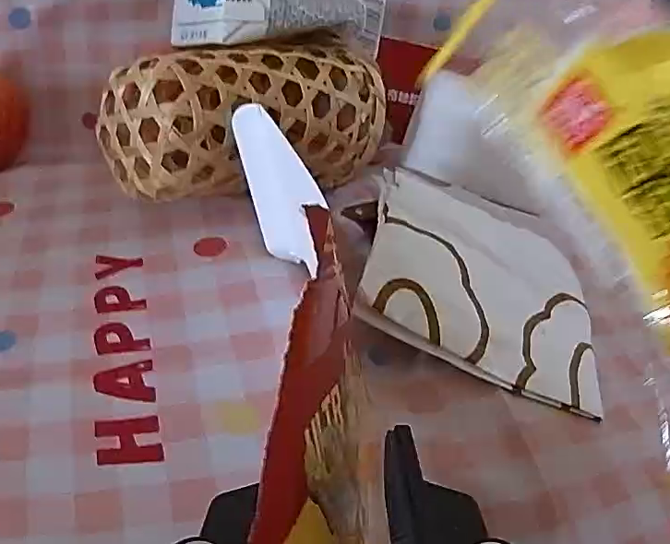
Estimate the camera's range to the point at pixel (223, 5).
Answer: 251mm.
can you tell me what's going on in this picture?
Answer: a gripper's black fingers are around a red packet above a pink checked cloth, with a woven basket, a white packet with brown outlines and a yellow and clear package nearby.
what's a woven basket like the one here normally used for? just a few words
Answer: holding or storing things
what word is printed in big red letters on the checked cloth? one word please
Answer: happy
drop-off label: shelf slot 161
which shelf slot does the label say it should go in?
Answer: it should go in shelf slot 161.
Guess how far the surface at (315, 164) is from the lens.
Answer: 287mm.
